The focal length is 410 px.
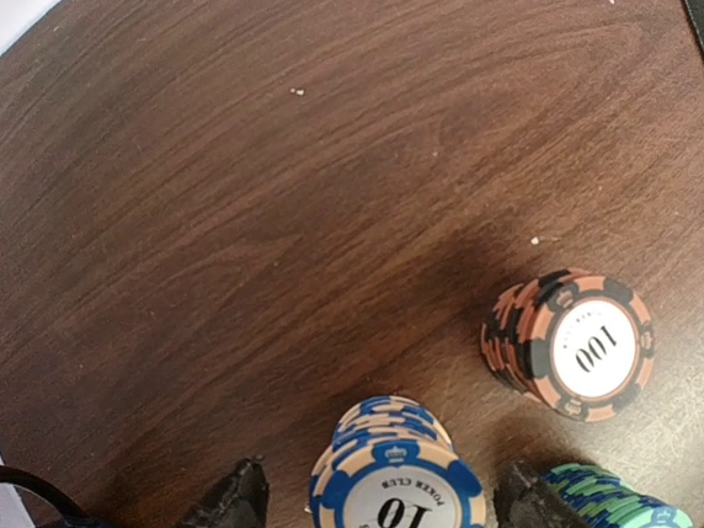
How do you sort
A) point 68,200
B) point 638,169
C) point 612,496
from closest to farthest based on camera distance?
point 612,496 < point 638,169 < point 68,200

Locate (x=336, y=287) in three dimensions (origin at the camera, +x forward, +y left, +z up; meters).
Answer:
(0.146, 0.005, -0.008)

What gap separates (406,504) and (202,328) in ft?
0.327

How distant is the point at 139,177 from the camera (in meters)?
0.163

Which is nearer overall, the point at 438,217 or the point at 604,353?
the point at 604,353

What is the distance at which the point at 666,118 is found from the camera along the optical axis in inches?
5.63

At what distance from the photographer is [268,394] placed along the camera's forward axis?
0.469ft

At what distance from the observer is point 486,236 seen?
144 mm

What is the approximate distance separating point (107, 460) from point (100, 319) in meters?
0.062

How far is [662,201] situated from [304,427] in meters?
0.170

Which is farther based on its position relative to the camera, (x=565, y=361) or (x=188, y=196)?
(x=188, y=196)

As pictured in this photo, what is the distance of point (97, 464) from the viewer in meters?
0.145

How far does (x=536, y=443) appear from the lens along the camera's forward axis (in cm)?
13.0

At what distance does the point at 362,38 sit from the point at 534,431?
0.173 m

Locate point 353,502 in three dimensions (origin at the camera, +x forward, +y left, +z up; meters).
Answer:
(0.086, 0.000, -0.056)

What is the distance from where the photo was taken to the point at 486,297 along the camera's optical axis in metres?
0.140

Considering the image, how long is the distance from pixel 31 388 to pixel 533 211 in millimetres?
237

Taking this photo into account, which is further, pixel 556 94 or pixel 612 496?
pixel 556 94

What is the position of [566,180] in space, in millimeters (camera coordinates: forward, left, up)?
(144, -83, 33)

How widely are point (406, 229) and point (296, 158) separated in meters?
0.051

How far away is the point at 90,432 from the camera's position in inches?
5.82

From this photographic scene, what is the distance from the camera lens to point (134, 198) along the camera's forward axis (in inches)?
6.34

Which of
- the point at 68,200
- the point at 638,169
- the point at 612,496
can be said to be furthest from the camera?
the point at 68,200
